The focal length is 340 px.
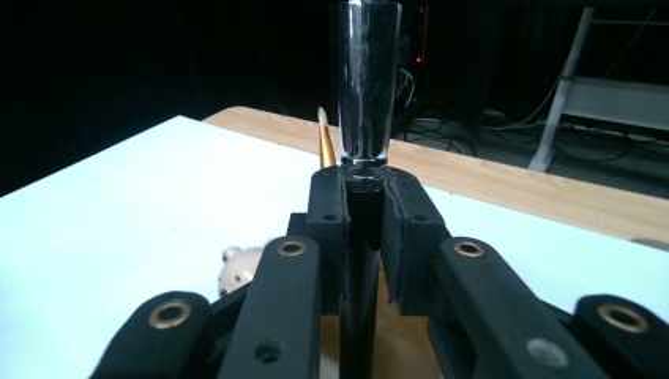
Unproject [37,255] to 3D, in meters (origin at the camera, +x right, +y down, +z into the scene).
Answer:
(-0.245, 0.054, 0.281)

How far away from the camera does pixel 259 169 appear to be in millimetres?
358

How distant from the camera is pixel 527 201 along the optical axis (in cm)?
30.5

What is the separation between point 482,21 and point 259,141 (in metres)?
1.303

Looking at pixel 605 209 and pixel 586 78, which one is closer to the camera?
pixel 605 209

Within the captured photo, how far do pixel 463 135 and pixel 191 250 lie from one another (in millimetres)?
1751

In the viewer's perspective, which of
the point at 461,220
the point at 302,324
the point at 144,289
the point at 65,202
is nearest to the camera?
the point at 302,324

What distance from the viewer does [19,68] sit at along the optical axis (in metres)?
0.847

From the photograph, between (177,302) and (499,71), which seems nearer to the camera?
(177,302)

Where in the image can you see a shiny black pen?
(363, 119)

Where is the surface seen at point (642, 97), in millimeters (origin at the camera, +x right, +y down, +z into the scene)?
(1073, -320, 1182)

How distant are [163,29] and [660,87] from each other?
1680 mm

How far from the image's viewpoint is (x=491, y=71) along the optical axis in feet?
4.510

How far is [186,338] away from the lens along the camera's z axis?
0.053 meters

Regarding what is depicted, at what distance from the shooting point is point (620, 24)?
3.728ft

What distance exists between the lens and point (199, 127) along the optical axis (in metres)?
0.459

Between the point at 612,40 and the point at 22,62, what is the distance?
5.804ft

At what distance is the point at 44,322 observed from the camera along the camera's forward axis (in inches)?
8.86
